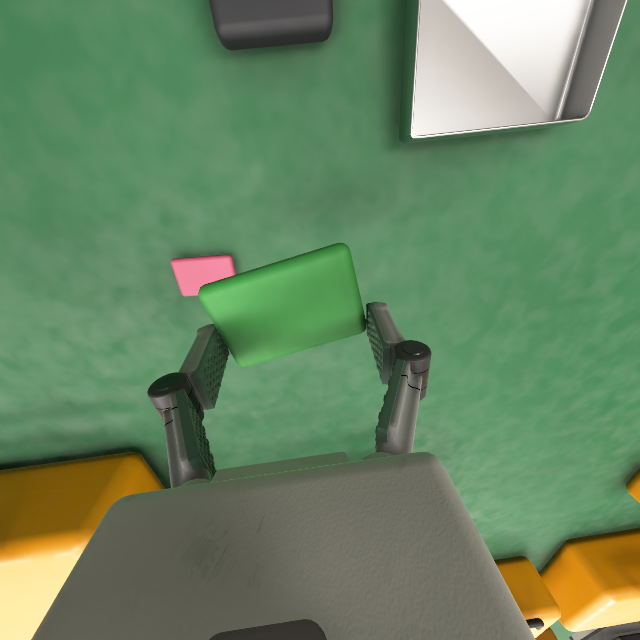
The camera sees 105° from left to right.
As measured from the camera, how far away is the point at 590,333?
50.8cm

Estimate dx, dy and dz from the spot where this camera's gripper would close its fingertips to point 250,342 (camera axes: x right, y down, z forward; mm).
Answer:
(-28, 5, -5)

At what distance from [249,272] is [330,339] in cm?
6.3

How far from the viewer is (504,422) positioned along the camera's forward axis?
622 millimetres

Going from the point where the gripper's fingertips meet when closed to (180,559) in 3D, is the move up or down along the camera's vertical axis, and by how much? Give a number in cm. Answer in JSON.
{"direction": "down", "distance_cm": 3.4}

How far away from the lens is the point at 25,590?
43.9 cm

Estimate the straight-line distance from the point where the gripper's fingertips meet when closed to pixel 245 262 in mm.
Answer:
263

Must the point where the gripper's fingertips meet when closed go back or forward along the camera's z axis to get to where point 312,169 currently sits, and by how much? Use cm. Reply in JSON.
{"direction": "forward", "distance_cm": 17.2}

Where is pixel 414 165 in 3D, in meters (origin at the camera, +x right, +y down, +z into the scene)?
(0.130, -0.213, 0.338)

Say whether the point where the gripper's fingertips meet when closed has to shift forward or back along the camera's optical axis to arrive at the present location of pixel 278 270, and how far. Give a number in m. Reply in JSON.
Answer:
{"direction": "back", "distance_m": 0.024}

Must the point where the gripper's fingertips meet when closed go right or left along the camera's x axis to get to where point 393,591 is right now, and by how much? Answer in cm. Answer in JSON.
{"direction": "right", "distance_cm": 2.7}

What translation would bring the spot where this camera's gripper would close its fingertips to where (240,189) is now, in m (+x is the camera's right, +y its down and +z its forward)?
(-0.093, -0.187, 0.176)

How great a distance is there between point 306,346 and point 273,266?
0.054 m

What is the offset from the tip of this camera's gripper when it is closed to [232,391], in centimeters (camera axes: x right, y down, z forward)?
(-16.2, 13.6, 34.1)

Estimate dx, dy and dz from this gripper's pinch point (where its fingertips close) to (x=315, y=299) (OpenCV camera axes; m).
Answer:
(0.013, -0.021, -0.015)

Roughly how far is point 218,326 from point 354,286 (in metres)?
0.083

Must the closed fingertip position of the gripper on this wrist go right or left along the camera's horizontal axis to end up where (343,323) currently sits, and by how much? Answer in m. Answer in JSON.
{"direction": "right", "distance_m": 0.030}

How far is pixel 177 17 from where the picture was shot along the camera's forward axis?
0.256m

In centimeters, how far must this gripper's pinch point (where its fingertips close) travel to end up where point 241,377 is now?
36.9

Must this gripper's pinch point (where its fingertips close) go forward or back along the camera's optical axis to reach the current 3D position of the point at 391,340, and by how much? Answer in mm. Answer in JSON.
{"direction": "back", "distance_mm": 39}
